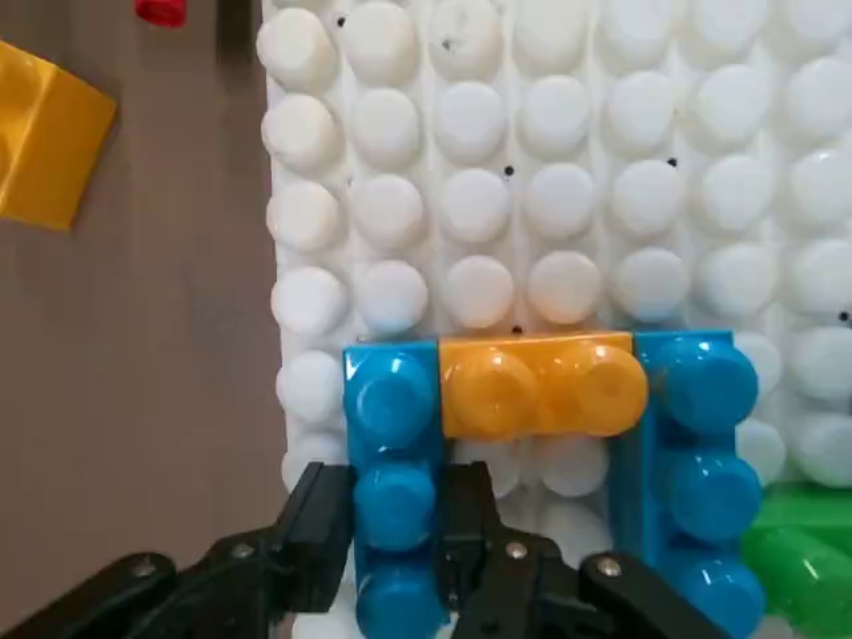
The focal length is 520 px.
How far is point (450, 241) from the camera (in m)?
0.192
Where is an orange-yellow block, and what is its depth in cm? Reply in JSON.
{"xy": [539, 388], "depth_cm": 15.4}
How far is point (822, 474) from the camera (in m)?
0.184
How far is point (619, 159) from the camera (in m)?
0.188
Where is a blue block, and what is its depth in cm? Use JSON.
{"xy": [396, 487], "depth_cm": 13.0}
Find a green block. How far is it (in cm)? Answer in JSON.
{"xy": [800, 559], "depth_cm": 15.2}
